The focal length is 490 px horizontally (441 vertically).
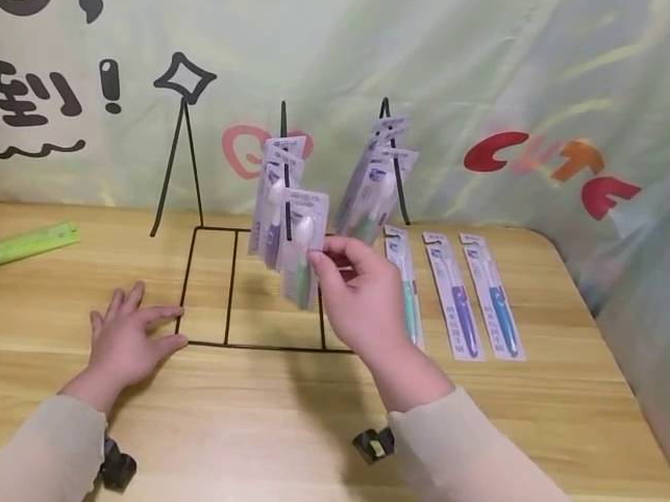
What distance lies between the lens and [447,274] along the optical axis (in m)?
0.757

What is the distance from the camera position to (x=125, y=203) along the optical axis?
0.729 meters

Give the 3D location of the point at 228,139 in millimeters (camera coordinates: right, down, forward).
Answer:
(-139, -161, 614)

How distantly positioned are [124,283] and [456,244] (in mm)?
503

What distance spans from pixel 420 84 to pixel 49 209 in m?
0.593

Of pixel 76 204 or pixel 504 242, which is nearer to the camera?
pixel 76 204

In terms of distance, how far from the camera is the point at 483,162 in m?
0.702

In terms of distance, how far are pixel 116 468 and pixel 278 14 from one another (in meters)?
0.527

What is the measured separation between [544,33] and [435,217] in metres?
0.357

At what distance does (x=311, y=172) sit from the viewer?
69.1 cm

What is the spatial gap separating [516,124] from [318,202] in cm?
35.6

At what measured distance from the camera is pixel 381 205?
1.749ft

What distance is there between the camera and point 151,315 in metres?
0.578

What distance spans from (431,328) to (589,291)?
259 millimetres

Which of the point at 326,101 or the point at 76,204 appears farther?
the point at 76,204

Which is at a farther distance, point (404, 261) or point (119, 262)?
point (404, 261)

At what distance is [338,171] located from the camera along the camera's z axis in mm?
674

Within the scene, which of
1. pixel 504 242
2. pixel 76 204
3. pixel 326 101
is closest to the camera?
pixel 326 101

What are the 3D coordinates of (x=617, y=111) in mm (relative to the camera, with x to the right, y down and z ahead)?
(337, -190, 635)

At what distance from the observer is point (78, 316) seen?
0.606 meters

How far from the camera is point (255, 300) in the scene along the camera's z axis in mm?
680

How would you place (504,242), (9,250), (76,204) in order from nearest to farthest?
(9,250), (76,204), (504,242)

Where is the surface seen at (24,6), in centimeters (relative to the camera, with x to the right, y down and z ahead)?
(-29.9, -26.2, 41.0)
